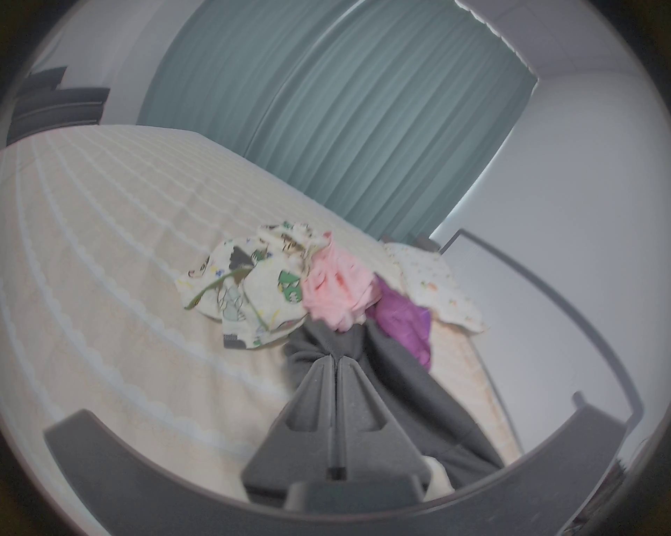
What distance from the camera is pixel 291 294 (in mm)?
240

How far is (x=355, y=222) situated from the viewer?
4.954 feet

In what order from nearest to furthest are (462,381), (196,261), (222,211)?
(196,261) → (222,211) → (462,381)

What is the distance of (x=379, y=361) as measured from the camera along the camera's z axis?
0.244m

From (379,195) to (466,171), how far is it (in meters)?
0.815

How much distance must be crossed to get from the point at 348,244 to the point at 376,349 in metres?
0.568

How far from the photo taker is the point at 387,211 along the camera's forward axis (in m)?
1.467

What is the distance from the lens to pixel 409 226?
4.958ft

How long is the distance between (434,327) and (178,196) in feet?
2.972

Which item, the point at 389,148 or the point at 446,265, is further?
the point at 389,148

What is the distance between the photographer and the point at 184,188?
13.99 inches

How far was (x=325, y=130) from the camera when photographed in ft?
3.826

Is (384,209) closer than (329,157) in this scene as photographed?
No

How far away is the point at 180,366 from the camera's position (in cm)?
13.6

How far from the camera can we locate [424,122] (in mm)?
1073

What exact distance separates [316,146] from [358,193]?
0.497m

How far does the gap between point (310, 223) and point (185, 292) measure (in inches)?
22.01

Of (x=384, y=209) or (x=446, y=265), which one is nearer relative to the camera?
(x=446, y=265)

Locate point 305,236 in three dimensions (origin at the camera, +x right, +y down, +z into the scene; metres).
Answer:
(-0.056, -0.059, 0.334)

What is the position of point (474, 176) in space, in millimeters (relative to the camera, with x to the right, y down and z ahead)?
(1210, -796, 1231)

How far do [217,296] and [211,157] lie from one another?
0.819 meters

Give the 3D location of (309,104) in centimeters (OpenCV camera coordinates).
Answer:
(-19.4, -123.4, 106.9)

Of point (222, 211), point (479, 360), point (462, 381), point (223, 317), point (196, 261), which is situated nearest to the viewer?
point (223, 317)
